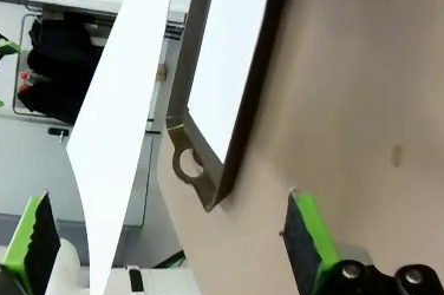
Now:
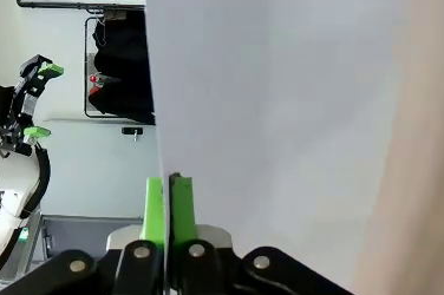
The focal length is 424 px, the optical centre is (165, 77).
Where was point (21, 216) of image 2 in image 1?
out of view
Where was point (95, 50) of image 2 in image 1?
[29, 47]
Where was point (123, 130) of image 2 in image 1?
[49, 130]
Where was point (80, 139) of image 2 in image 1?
[6, 135]
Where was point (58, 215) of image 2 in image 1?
out of view
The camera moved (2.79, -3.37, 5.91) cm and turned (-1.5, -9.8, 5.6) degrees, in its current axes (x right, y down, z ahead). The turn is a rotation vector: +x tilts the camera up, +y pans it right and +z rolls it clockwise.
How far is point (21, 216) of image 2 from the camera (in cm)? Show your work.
Match in image 1: out of view, so can't triangulate
Estimated depth ≈ 78.6 cm
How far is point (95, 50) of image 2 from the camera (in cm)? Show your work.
Match in image 1: (29, 47)
Lens distortion: too large to triangulate
Estimated depth ≈ 430.3 cm
